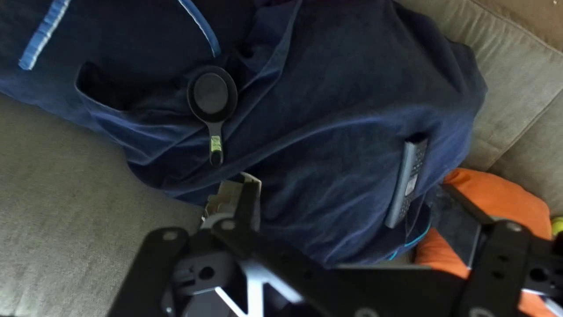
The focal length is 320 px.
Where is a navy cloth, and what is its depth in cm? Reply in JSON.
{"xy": [354, 79], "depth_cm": 56.4}
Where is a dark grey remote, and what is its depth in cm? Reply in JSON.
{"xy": [417, 141], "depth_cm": 56.3}
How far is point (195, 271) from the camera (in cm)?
11.2
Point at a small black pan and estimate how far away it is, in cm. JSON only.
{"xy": [212, 87], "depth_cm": 55.4}
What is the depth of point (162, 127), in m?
0.53
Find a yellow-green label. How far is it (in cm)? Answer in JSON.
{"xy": [216, 139], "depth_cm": 55.5}
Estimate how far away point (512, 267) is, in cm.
8.8
